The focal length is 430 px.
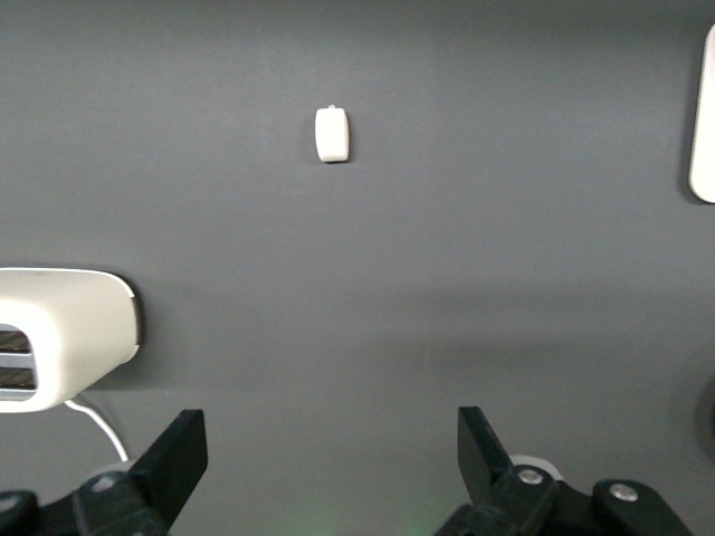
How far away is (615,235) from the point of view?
0.56 m

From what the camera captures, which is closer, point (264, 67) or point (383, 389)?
point (264, 67)

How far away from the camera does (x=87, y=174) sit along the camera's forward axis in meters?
0.57

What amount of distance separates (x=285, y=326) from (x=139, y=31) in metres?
0.41

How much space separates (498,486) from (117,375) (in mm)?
653

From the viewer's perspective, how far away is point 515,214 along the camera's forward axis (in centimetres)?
55.5

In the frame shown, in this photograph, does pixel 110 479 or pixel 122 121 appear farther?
pixel 122 121

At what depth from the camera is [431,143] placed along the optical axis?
21.35 inches

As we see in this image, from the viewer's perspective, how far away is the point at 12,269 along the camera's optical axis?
1.906 feet

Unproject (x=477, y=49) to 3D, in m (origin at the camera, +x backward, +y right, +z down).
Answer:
(-0.518, 0.140, -0.269)

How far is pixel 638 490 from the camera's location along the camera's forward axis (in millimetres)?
96

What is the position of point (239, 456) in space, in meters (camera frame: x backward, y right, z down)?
(-0.642, -0.181, 0.273)

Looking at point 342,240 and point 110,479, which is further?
point 342,240

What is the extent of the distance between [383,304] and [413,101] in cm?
26.3

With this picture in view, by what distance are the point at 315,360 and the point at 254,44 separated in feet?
1.36

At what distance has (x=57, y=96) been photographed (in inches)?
21.60

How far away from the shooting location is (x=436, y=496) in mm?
642

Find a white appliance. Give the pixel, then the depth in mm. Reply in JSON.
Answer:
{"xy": [84, 329], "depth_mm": 483}

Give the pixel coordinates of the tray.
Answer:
(705, 145)
